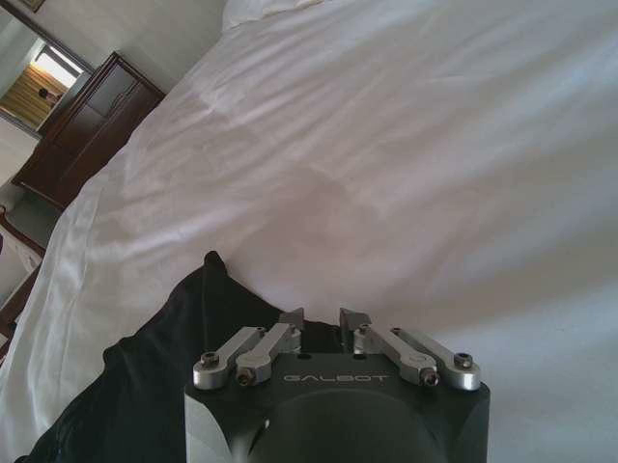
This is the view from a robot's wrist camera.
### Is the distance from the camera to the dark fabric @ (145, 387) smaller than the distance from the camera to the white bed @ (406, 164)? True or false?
False.

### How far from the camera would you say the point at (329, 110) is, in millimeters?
387

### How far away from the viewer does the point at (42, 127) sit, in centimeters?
282.8

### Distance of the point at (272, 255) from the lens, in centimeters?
30.9

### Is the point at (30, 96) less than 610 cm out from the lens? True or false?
True.

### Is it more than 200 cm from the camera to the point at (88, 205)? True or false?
False.

